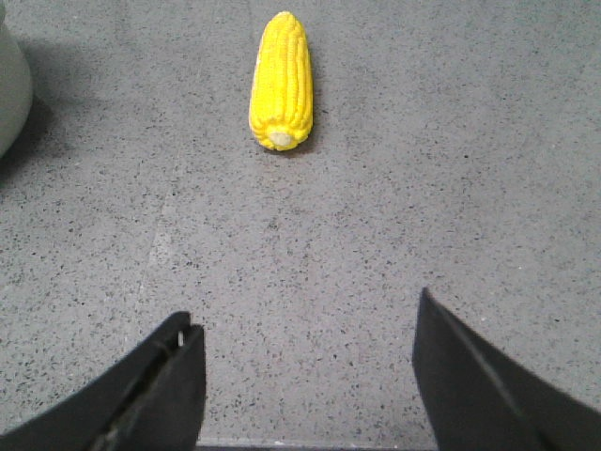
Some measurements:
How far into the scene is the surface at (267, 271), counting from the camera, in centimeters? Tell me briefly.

Along the camera's viewing axis, the surface at (267, 271) is 31.5 centimeters out.

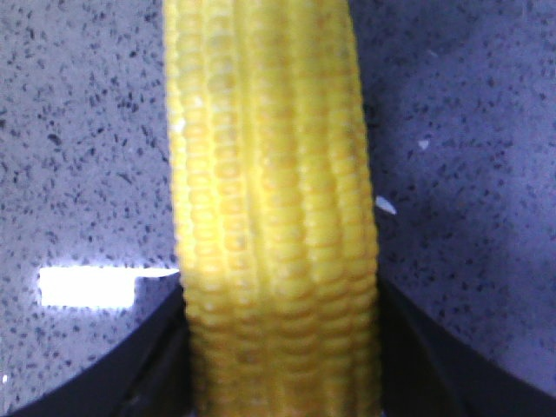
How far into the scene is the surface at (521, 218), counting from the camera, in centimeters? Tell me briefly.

Along the camera's viewing axis, the surface at (521, 218) is 13.6 centimeters out.

